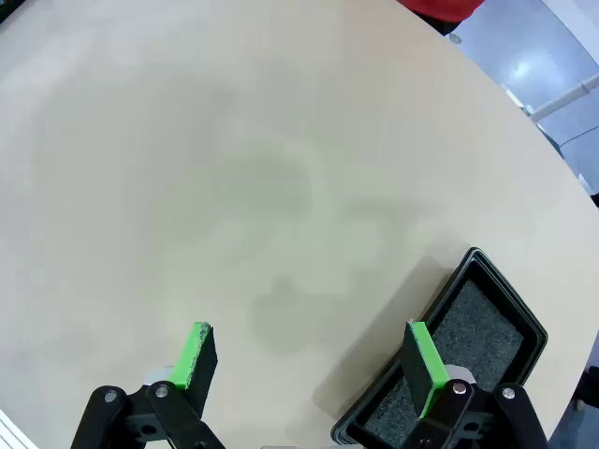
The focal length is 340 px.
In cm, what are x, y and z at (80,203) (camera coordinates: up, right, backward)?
(2.3, -17.9, -23.3)

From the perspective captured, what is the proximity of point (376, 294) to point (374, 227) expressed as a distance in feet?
0.18

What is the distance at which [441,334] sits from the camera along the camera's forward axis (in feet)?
0.83

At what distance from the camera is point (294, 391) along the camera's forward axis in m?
0.24

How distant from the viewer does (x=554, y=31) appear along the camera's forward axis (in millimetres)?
1617

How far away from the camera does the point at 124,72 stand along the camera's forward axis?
0.25 meters

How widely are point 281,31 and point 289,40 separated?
0.047 feet

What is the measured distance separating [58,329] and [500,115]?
1.566ft

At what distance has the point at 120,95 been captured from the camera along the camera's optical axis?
251 millimetres

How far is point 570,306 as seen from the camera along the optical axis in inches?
11.71

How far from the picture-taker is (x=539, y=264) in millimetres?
295

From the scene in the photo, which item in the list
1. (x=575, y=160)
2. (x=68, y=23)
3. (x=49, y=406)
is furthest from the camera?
(x=575, y=160)

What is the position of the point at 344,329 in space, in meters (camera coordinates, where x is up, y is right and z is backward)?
(-0.076, 0.034, -0.253)

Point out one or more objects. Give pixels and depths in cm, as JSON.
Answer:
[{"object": "black shallow tray", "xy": [512, 294], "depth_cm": 25.4}]

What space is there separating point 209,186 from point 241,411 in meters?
0.17

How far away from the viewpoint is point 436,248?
0.906ft

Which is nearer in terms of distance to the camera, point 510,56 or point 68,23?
point 68,23

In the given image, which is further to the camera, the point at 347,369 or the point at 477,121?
the point at 477,121
